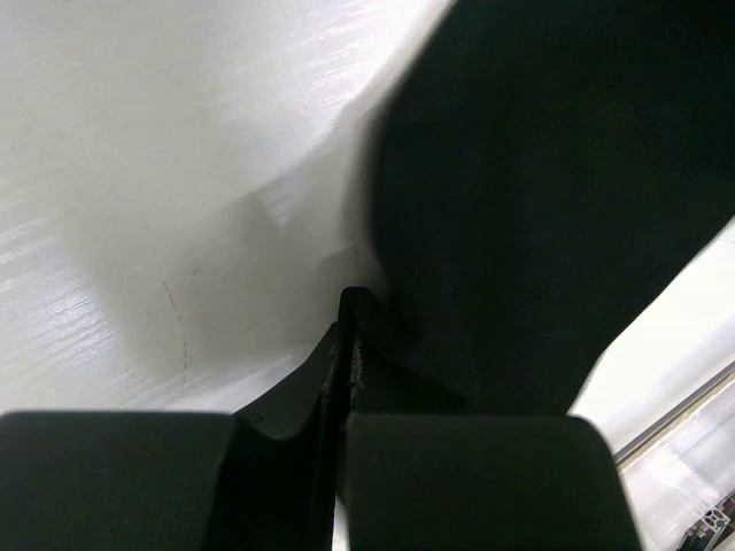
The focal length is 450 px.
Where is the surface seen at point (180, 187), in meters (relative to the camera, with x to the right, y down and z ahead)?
(-0.043, -0.021, 0.104)

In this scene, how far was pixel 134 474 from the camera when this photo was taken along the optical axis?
1.22 inches

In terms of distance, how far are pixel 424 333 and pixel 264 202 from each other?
0.235ft

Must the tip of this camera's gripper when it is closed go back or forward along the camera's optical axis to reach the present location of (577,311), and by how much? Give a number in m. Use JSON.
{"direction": "forward", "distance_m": 0.056}

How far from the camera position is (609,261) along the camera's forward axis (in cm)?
19.5

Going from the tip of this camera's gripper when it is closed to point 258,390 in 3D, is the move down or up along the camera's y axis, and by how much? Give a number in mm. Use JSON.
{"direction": "down", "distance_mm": 20}

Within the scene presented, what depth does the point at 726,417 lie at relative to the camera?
1.479ft

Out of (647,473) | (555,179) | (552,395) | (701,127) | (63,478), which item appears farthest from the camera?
(647,473)

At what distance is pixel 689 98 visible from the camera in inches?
6.47

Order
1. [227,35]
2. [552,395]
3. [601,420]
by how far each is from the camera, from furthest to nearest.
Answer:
[601,420]
[552,395]
[227,35]

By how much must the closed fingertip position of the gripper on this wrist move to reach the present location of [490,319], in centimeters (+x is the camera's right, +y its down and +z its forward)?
(5.5, -0.1, 2.9)

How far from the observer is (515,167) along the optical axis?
144mm

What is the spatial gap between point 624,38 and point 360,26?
89mm

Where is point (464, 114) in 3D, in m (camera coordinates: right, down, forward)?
(0.027, -0.047, 0.127)

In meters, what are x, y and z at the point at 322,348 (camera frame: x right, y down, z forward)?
(-0.012, 0.018, 0.119)

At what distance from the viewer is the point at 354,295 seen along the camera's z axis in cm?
14.2

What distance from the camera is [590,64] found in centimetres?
13.8

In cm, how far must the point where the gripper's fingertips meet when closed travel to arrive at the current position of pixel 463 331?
4.9

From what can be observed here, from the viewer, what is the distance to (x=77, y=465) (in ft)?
0.103

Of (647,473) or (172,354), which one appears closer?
(172,354)

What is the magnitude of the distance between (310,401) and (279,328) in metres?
0.057

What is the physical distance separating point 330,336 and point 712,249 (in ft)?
0.813

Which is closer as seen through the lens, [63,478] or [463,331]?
[63,478]

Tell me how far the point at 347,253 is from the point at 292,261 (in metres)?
0.017

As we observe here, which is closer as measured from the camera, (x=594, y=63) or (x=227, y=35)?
(x=227, y=35)

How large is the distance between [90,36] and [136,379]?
0.084 m

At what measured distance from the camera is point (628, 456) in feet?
1.203
